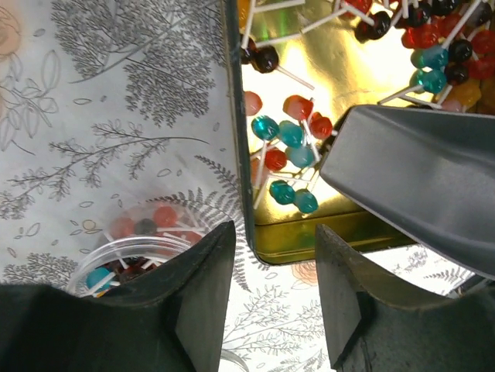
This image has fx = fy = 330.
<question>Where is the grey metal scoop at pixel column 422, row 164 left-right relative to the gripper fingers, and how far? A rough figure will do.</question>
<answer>Roughly 86 mm right for the grey metal scoop.</answer>
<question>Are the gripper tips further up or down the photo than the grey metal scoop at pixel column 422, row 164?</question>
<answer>In the photo, the gripper tips appear further down.</answer>
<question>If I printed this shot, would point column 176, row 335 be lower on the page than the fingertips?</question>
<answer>Yes.</answer>
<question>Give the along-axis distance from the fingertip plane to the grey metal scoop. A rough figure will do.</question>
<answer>53 mm more.</answer>
